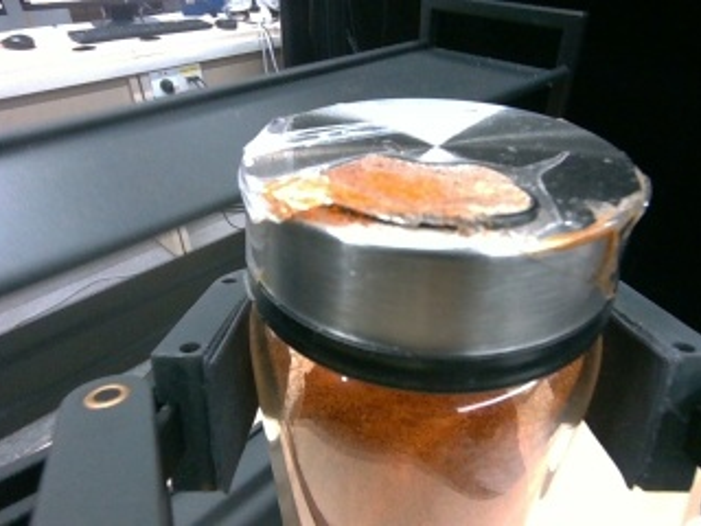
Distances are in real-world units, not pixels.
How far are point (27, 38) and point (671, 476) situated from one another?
193.4 cm

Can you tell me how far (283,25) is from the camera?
126.7 cm

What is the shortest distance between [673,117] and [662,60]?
106 mm

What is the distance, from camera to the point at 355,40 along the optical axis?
1.27 metres

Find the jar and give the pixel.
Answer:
[423, 272]

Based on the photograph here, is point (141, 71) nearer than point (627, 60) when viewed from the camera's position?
No

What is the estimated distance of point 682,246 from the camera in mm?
931

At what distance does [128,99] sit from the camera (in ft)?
4.83

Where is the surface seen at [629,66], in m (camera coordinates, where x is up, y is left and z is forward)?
(0.376, -0.535, 0.883)

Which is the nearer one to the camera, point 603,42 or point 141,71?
point 603,42

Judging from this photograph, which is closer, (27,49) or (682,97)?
(682,97)

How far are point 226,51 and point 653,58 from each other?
4.209 feet

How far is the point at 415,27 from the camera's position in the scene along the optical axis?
1.16m

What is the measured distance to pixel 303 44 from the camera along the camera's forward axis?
129.0 cm

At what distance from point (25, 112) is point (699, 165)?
63.52 inches

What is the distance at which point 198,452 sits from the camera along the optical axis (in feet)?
0.24

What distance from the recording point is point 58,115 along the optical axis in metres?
1.37

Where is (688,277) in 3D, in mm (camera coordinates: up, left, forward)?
(-29, -698, 944)
